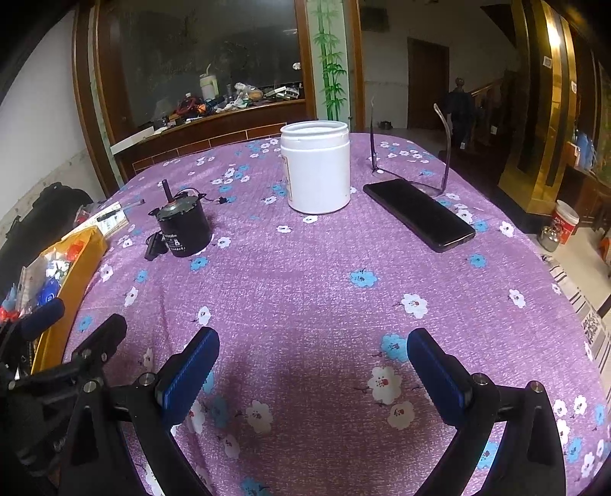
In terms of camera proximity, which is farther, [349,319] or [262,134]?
[262,134]

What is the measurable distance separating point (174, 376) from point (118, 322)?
0.296 feet

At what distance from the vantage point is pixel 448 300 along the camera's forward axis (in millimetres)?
176

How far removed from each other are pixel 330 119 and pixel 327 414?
1362mm

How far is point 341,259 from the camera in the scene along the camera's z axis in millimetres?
226

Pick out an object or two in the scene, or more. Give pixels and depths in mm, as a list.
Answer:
- white plastic jar (316, 170): 250 mm
- black phone (417, 214): 263 mm
- shaft (167, 191): 227 mm

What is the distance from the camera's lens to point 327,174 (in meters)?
0.255

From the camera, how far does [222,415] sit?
12.3cm

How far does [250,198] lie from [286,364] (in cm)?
26.7

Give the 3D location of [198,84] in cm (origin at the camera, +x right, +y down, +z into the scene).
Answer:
(-64.8, -102.2, 94.0)

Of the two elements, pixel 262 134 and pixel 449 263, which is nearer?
pixel 449 263

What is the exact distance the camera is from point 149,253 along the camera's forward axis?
0.809 feet

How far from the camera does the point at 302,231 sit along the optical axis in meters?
0.264

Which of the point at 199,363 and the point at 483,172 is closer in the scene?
the point at 199,363

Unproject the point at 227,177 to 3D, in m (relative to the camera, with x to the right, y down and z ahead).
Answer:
(-0.164, -0.165, 0.417)

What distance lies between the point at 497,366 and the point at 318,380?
13.7 centimetres

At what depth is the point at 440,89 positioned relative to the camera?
3.107m

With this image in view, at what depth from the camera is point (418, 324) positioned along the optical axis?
16.4 centimetres
